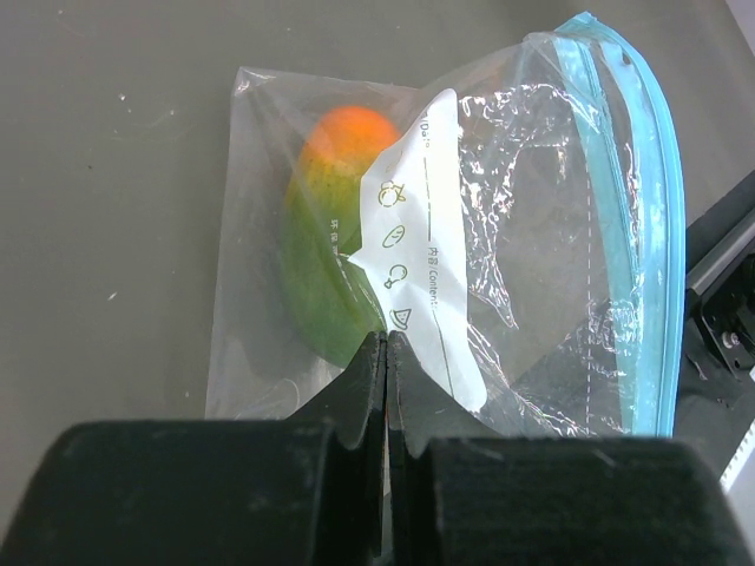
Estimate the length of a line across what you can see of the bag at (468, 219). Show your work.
Actual span ≈ 19.2 cm
Opposite edges: (224, 205), (683, 232)
Apparent span = √((683 − 224)² + (232 − 205)²) = 460 px
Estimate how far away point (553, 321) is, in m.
0.165
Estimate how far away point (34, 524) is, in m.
0.031
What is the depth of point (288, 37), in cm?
25.6
